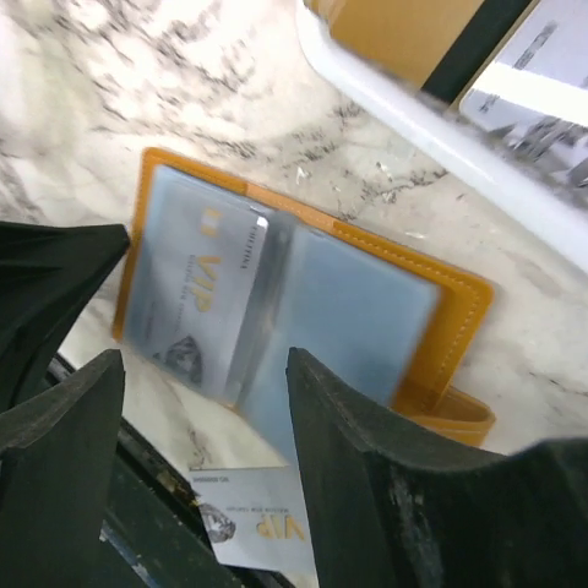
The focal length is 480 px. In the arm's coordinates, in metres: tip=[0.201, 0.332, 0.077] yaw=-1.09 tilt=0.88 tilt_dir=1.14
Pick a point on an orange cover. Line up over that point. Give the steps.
Orange cover: pixel (425, 397)
Spot straight below the gripper: (286, 323)
Gap right in the image ≈ 0.053 m
Gap up in the image ≈ -0.020 m
Image right, in the arm's axes = (cos(yaw), sin(yaw)) = (cos(-1.09), sin(-1.09)) = (0.462, -0.887)
Image up, in the arm's axes = (-sin(yaw), cos(yaw)) = (0.887, 0.462)
Move = gap right * image right + gap up * image up = 0.053 * (0.462, -0.887) + (-0.020) * (0.887, 0.462) = (0.007, -0.056) m
Target = tip + move = (0.201, 0.332) + (0.007, -0.056) = (0.208, 0.276) m
Distance to move = sqrt(0.007^2 + (-0.056)^2) = 0.056 m
Already lined up (within 0.02 m)? 0.056 >= 0.02, so no
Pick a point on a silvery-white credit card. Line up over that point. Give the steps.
Silvery-white credit card: pixel (202, 239)
Spot straight below the gripper: (286, 323)
Gap right in the image ≈ -0.041 m
Gap up in the image ≈ 0.032 m
Image right, in the arm's axes = (cos(yaw), sin(yaw)) = (cos(-1.09), sin(-1.09)) = (0.462, -0.887)
Image up, in the arm's axes = (-sin(yaw), cos(yaw)) = (0.887, 0.462)
Move = gap right * image right + gap up * image up = -0.041 * (0.462, -0.887) + 0.032 * (0.887, 0.462) = (0.009, 0.051) m
Target = tip + move = (0.201, 0.332) + (0.009, 0.051) = (0.210, 0.383) m
Distance to move = sqrt(0.009^2 + 0.051^2) = 0.052 m
Already lined up (within 0.02 m)? 0.052 >= 0.02, so no
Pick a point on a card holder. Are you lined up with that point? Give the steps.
Card holder: pixel (240, 275)
Spot straight below the gripper: (286, 323)
Gap right in the image ≈ -0.021 m
Gap up in the image ≈ 0.018 m
Image right, in the arm's axes = (cos(yaw), sin(yaw)) = (cos(-1.09), sin(-1.09)) = (0.462, -0.887)
Image up, in the arm's axes = (-sin(yaw), cos(yaw)) = (0.887, 0.462)
Move = gap right * image right + gap up * image up = -0.021 * (0.462, -0.887) + 0.018 * (0.887, 0.462) = (0.006, 0.027) m
Target = tip + move = (0.201, 0.332) + (0.006, 0.027) = (0.207, 0.359) m
Distance to move = sqrt(0.006^2 + 0.027^2) = 0.028 m
Lined up (within 0.02 m)? 0.028 >= 0.02, so no
